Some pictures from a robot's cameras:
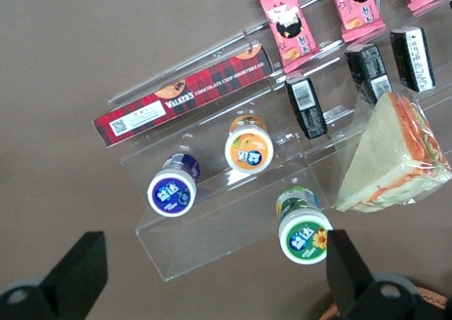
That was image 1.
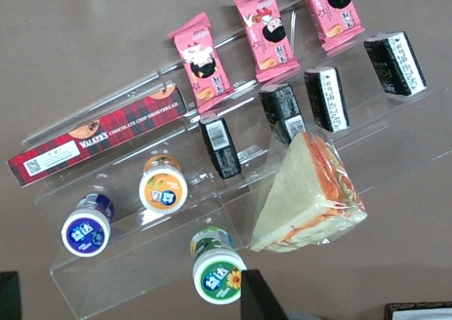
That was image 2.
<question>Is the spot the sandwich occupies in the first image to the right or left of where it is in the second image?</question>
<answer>Right.</answer>
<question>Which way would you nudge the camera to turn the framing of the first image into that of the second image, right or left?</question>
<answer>Right.</answer>
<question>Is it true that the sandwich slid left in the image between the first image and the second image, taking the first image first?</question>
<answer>Yes.</answer>
